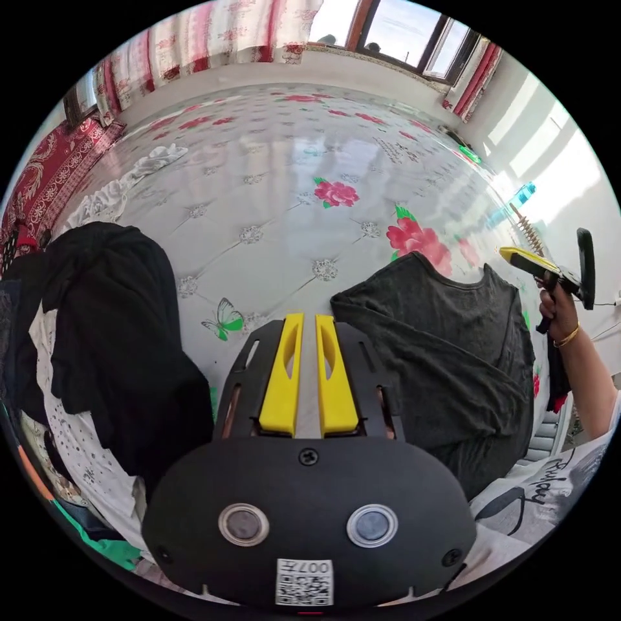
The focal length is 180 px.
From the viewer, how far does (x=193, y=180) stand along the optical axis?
276 millimetres

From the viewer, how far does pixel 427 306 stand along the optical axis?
0.824ft

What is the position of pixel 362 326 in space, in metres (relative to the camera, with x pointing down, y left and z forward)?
(0.012, -0.062, 0.220)

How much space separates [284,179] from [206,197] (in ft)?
0.508

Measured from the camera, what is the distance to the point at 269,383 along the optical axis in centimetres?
7.5

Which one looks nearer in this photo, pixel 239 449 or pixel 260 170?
pixel 239 449

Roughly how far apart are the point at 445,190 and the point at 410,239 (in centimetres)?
34.9

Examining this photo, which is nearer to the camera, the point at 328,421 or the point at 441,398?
the point at 328,421

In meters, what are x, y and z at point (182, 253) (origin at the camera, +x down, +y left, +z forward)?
(-0.099, 0.204, 0.231)

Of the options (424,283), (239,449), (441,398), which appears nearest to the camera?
(239,449)

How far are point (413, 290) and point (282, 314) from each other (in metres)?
0.199

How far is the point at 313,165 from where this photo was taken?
31.8 centimetres

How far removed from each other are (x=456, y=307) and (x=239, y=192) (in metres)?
0.444

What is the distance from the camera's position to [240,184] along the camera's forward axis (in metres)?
0.279

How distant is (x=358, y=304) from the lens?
23.0 cm

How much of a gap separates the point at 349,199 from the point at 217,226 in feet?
0.789

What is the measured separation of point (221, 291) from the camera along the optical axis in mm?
223

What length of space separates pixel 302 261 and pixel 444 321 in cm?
24.3

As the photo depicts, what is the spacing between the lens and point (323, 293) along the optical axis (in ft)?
0.785

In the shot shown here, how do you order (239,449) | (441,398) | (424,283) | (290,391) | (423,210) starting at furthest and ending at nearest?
(423,210) → (424,283) → (441,398) → (290,391) → (239,449)

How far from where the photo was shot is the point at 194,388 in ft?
0.429

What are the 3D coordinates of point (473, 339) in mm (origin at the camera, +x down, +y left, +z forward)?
(42, -293, 251)

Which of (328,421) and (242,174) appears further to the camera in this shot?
(242,174)
